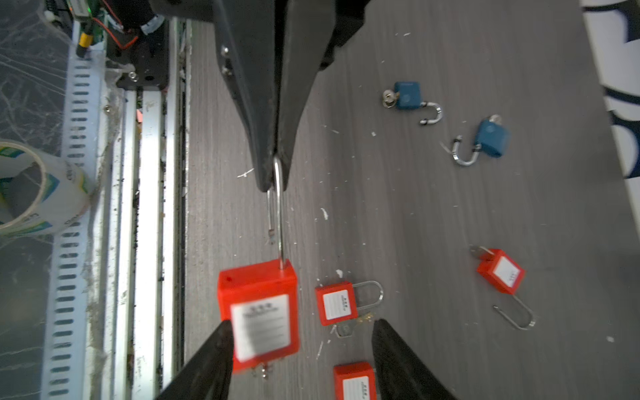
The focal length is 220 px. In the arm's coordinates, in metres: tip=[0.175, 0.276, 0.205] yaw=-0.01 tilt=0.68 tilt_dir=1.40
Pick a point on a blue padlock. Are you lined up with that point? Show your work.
Blue padlock: pixel (492, 136)
Where the gripper would land if lowered straight down: (299, 314)
Offset right in the picture ≈ 0.307 m
Offset up in the picture ≈ 0.188 m
Picture right, in the arm's axes = (cos(yaw), sin(yaw)) = (cos(-0.01), sin(-0.01)) = (1.000, -0.010)
Picture up, in the arm's axes = (-sin(yaw), cos(yaw)) = (0.010, 1.000)
Move = offset right × picture right + offset up × picture up = 0.307 × (1.000, -0.010) + 0.188 × (0.010, 1.000) = (0.309, 0.185) m
New position = tip + move = (0.175, 0.276) + (0.309, 0.185) = (0.484, 0.461) m
Length of the move = √(0.309² + 0.185²) = 0.360 m
Lined up (within 0.02 m)? 0.360 ≥ 0.02, so no
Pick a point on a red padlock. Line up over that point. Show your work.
Red padlock: pixel (354, 378)
Where the gripper would land if lowered straight down: (299, 314)
Offset right in the picture ≈ 0.082 m
Offset up in the picture ≈ -0.105 m
Picture right, in the arm's axes = (cos(yaw), sin(yaw)) = (cos(-0.01), sin(-0.01)) = (1.000, -0.010)
Picture up, in the arm's axes = (-sin(yaw), cos(yaw)) = (0.010, 1.000)
Move = offset right × picture right + offset up × picture up = 0.082 × (1.000, -0.010) + (-0.105) × (0.010, 1.000) = (0.081, -0.106) m
New position = tip + move = (0.175, 0.276) + (0.081, -0.106) = (0.256, 0.170) m
Length of the move = √(0.081² + (-0.106)²) = 0.133 m
Lined up already (within 0.02 m)? 0.133 ≥ 0.02, so no
